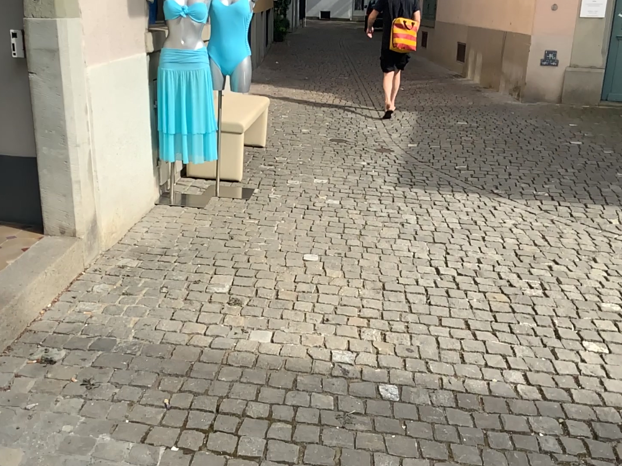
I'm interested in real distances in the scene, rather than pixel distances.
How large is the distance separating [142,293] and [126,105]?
127 cm

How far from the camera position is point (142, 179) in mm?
4361

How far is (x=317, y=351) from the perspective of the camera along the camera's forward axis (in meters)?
2.94

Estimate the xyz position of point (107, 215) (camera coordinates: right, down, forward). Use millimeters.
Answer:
(-1132, -97, 3779)

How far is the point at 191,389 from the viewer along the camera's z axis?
8.41 ft

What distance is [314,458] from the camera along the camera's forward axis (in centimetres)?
226

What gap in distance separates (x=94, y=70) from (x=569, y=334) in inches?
106

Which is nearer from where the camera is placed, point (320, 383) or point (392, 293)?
point (320, 383)

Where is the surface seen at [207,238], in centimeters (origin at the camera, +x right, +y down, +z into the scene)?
(-62, 3, 413)

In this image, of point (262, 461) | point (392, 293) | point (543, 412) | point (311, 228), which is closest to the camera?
point (262, 461)

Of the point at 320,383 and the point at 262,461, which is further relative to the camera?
the point at 320,383

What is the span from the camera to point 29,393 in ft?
8.03

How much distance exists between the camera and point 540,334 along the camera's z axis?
10.6 feet

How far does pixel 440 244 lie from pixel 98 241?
6.82 feet

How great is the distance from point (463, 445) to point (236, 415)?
80 centimetres

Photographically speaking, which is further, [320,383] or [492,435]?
[320,383]

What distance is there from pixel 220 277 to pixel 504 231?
2110mm

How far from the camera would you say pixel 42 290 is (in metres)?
3.06

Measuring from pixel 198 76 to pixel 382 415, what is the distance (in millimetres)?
2761

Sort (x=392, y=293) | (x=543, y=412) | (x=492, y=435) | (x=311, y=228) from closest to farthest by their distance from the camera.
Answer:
1. (x=492, y=435)
2. (x=543, y=412)
3. (x=392, y=293)
4. (x=311, y=228)

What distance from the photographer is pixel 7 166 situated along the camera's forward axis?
11.9ft

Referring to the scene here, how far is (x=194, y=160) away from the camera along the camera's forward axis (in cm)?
466

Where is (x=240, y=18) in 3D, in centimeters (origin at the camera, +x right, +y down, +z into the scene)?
(-50, -151, 482)
